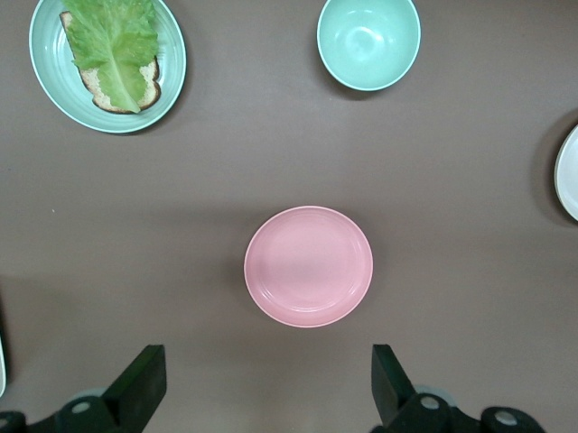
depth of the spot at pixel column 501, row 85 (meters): 0.52
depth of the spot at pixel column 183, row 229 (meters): 0.54
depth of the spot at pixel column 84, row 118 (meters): 0.48
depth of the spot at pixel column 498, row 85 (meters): 0.52
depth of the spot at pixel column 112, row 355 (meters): 0.58
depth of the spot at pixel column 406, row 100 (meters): 0.51
